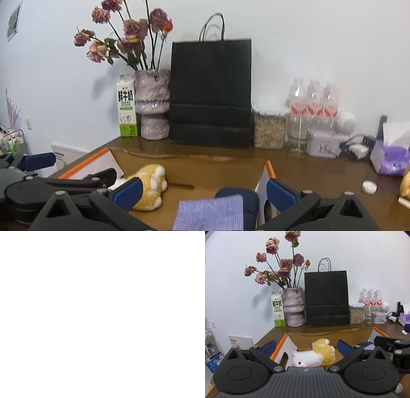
- Length of the straight line joining the black paper bag at column 326, row 297 and the open cardboard box at column 333, row 335 (centimeters)? Roughly is fine. Digits only.
= 27
- Which is the more distant of point column 236, row 318 and the milk carton at column 278, row 310?
= point column 236, row 318
- What distance is there between the milk carton at column 278, row 310 and point column 362, row 279 (centimeters)? Roughly is fine. Digits only.
= 63
- How far away from the viewer does the black paper bag at column 326, row 297 sit (centimeters)? Roughly is fine. Digits only.
= 53
- Can you measure point column 317, row 296 to point column 318, row 237 (centimeters)? Roughly is fine. Digits only.
= 47
